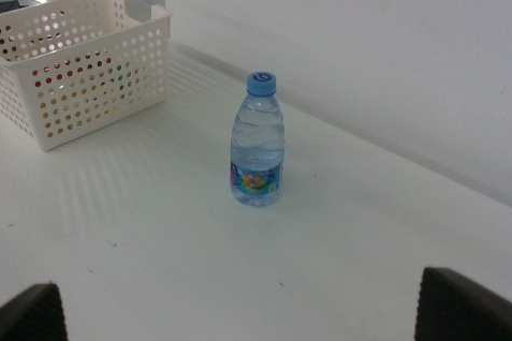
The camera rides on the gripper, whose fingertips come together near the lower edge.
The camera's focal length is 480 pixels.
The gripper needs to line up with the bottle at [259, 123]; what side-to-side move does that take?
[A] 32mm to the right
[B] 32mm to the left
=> A
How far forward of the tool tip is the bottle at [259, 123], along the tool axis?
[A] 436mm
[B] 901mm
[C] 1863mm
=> A
